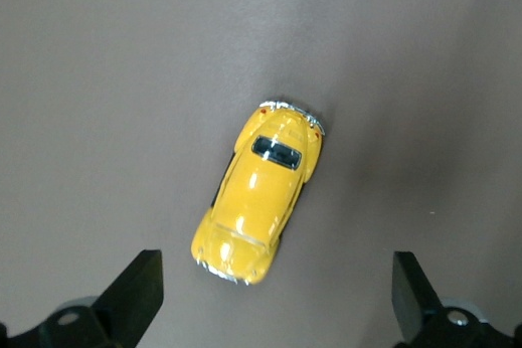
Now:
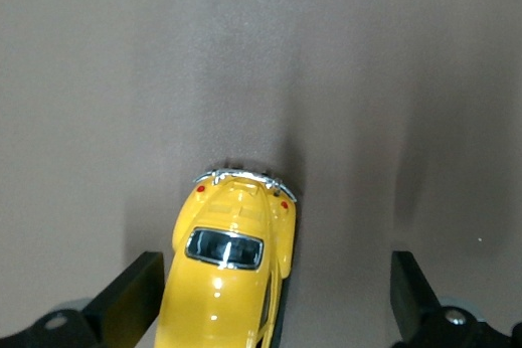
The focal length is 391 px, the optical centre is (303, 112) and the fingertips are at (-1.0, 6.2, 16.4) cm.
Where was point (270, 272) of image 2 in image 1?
[301, 176]
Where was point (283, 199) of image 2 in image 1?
[316, 131]
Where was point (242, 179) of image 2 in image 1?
[291, 111]
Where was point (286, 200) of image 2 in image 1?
[318, 132]
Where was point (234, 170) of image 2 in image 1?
[286, 104]
